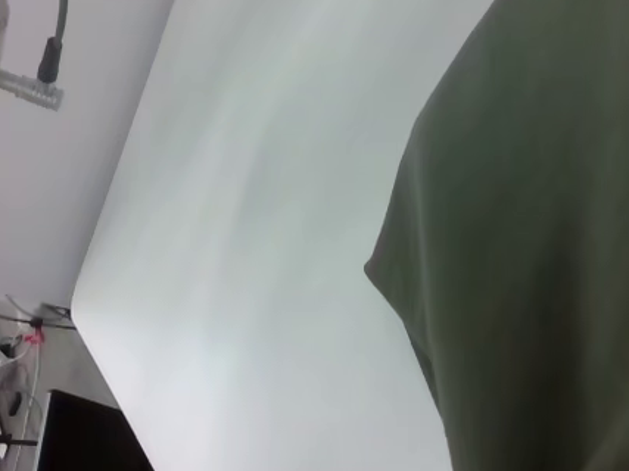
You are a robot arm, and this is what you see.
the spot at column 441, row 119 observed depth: 0.378 meters.
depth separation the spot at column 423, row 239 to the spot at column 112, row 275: 0.349 meters.
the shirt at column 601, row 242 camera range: 0.282 meters.
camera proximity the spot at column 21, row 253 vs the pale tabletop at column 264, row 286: The pale tabletop at column 264, row 286.
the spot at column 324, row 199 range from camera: 0.457 meters.
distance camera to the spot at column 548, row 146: 0.317 meters.
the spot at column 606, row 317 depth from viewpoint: 0.272 meters.
